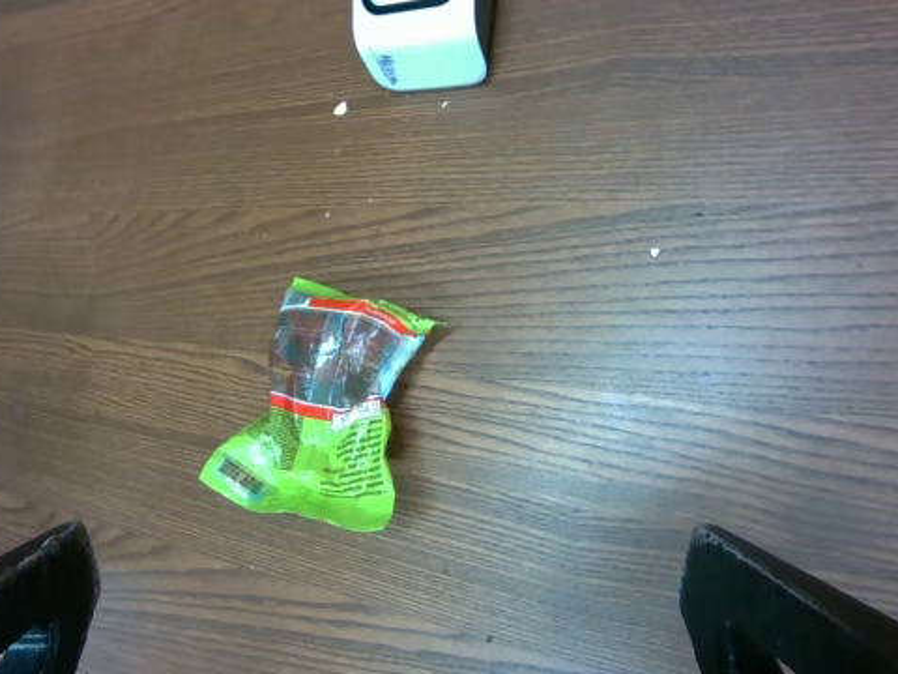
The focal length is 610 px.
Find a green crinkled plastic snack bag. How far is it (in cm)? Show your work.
Location: (302, 465)
Edge pixels: (291, 511), (350, 298)
Size in the image = √((350 - 291)² + (511 - 298)²) = 221 px
Physical size ≈ 14.8 cm
Depth = focal length · physical size / size in the image = 610 · 14.8 / 221 = 40.9 cm
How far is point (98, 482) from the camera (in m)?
0.541
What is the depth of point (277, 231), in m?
0.501
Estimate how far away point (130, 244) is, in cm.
57.3
